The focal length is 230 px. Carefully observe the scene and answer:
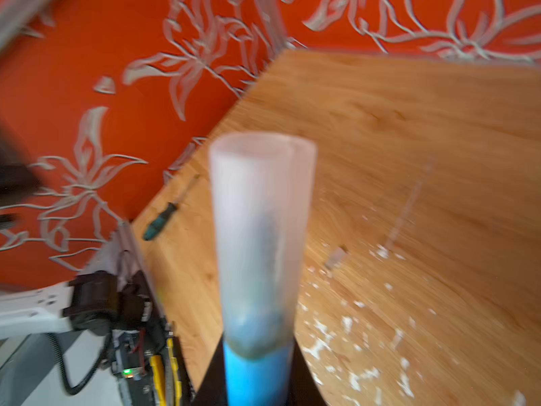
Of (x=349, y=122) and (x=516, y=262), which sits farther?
(x=349, y=122)

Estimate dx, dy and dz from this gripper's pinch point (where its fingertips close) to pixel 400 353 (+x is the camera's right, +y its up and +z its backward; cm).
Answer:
(16.1, -12.0, -19.2)

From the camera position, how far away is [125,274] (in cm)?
55.9

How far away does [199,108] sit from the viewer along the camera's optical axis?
0.684m

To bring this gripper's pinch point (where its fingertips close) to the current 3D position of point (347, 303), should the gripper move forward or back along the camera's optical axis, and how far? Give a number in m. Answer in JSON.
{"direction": "forward", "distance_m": 0.238}

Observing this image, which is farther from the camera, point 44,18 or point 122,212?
point 122,212

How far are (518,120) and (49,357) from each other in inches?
41.43

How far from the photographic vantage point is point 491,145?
34.8 cm

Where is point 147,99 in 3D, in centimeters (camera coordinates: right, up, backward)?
(-33.1, 26.0, -58.6)

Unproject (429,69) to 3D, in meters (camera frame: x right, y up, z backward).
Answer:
(0.306, 0.242, -0.452)

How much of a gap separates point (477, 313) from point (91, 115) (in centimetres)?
78.1

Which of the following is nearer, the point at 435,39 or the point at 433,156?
the point at 433,156

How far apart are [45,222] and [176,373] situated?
513mm

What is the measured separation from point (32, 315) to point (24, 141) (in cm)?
36.7

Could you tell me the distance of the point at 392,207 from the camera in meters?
0.368

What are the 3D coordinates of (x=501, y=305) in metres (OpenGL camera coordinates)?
(0.256, -0.106, -0.272)

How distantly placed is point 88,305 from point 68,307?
0.026 meters

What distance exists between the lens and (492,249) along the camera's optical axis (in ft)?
0.972

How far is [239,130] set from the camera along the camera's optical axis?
0.633 meters

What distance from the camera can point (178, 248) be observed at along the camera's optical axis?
529mm

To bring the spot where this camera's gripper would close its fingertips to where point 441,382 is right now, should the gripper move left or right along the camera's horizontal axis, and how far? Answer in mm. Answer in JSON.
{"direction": "right", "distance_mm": 191}

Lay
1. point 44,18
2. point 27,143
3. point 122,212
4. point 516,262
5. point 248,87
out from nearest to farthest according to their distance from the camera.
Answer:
point 516,262 → point 44,18 → point 27,143 → point 122,212 → point 248,87

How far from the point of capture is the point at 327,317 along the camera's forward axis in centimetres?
33.7

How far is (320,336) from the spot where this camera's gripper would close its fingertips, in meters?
0.277

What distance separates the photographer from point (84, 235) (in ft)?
2.064

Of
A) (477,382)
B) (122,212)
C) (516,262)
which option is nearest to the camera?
(477,382)

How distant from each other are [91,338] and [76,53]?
0.604 m
